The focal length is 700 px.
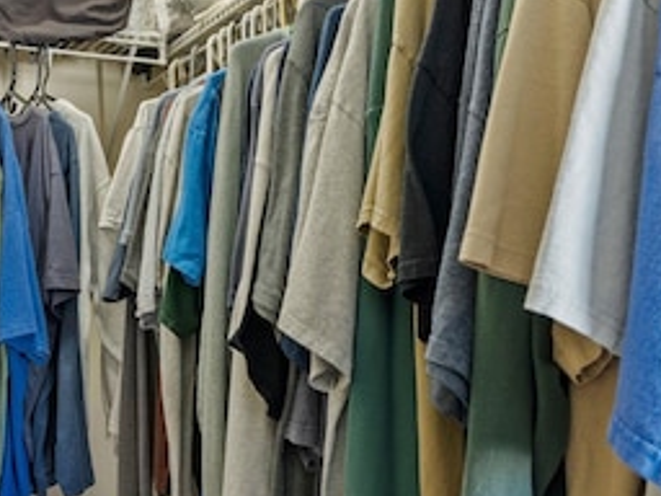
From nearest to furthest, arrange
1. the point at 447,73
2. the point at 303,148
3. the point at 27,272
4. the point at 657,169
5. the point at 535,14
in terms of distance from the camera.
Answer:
the point at 657,169 → the point at 535,14 → the point at 447,73 → the point at 303,148 → the point at 27,272

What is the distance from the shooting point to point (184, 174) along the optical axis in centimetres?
100

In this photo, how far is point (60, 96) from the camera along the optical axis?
1.89 m

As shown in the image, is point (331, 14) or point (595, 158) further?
point (331, 14)

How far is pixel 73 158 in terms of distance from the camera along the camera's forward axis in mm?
1525

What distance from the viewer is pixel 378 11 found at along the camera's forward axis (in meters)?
0.73

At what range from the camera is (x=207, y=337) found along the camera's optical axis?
920 millimetres

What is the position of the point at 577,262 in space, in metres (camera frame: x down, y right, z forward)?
(0.01, 0.15, 0.44)

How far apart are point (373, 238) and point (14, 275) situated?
0.91 meters

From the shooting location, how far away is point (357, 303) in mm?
704

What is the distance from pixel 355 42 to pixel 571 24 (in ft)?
0.84

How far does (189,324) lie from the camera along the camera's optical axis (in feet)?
3.34

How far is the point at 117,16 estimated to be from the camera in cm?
165

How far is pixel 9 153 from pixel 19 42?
336mm

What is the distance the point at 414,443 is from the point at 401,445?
1 centimetres

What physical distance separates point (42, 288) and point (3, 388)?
0.71ft

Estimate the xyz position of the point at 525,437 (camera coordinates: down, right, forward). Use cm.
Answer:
(14, 14, 53)

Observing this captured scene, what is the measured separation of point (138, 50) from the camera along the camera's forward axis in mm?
1838

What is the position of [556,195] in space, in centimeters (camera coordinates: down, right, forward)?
(-3, 14, 45)

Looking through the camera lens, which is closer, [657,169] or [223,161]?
[657,169]

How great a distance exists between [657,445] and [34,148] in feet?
4.57

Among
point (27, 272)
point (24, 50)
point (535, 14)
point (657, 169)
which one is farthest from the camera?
point (24, 50)

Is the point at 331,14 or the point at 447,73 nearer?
the point at 447,73
